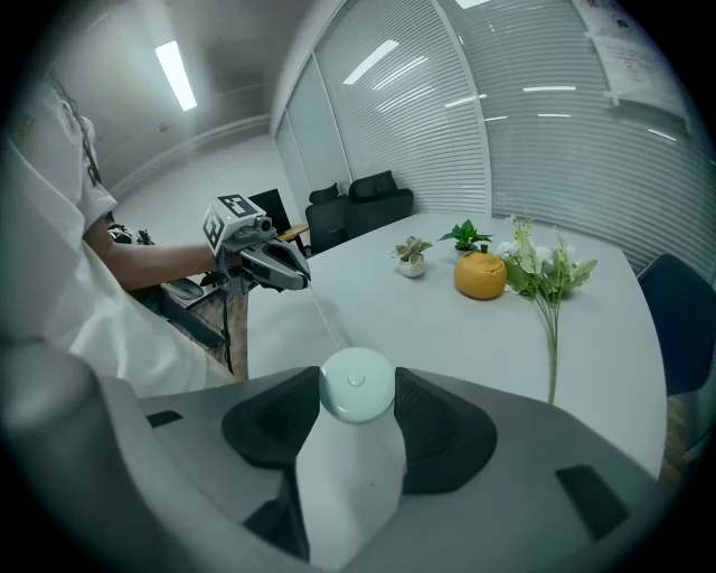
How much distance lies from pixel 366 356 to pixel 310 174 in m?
2.492

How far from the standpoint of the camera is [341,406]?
0.286ft

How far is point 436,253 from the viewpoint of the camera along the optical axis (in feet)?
1.520

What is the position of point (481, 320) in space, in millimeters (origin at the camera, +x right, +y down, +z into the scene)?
(203, 58, 234)

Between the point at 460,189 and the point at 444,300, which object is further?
the point at 460,189

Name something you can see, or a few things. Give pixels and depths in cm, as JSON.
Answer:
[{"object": "tape", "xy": [327, 319], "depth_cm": 34.1}]

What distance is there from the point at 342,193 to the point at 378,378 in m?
1.787

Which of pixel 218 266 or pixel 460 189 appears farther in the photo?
pixel 460 189

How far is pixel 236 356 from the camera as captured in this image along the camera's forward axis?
131.6cm

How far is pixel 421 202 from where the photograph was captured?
0.948 m

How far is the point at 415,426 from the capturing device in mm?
67

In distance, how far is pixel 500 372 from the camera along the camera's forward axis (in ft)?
0.525

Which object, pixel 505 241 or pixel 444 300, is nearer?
pixel 444 300

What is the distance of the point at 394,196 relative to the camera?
3.246ft

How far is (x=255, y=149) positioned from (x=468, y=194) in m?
3.711

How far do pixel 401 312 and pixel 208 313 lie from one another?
3.386 meters

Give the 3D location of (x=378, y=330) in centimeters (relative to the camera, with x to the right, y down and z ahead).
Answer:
(3.8, 7.8, 28.2)

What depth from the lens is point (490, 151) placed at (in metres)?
0.492
